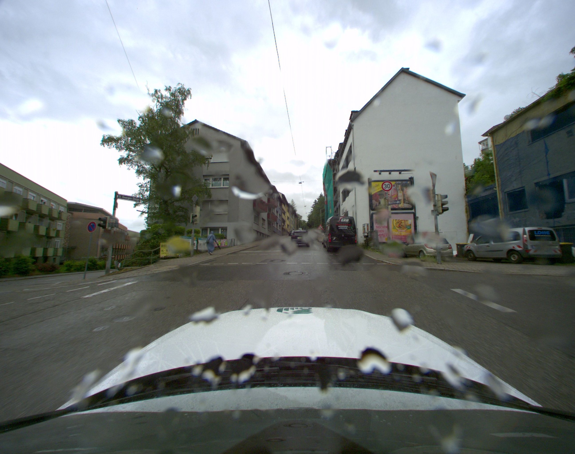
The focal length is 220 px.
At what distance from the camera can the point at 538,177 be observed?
43.9 feet

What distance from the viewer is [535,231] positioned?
10333 mm

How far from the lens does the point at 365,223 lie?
1846 centimetres

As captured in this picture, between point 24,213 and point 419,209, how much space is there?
44999 millimetres

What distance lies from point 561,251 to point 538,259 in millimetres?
853

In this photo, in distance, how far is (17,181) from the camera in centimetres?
2487

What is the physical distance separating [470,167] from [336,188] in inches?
999

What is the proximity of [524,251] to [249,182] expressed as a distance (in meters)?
24.2

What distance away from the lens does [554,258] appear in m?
10.3

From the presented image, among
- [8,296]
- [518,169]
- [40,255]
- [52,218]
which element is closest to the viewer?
[8,296]

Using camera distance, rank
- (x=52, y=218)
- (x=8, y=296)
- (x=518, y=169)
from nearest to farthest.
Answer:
(x=8, y=296) → (x=518, y=169) → (x=52, y=218)

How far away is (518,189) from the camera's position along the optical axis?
14.7m

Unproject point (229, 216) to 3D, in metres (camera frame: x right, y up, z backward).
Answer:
(-6.41, 0.92, -22.39)

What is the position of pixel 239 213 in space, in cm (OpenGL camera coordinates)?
(-549, 125, -2251)

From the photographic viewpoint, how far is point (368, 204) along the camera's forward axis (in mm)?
20156

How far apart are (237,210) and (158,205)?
7.62 meters

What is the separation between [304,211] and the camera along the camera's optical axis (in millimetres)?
30006

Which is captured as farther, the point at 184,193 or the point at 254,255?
the point at 184,193

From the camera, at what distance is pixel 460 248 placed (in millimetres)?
16073

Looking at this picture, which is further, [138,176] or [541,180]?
[138,176]

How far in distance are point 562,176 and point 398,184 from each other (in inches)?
377

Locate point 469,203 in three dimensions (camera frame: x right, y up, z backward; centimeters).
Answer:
(1579, 194, -1903)

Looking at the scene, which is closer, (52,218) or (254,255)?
(254,255)
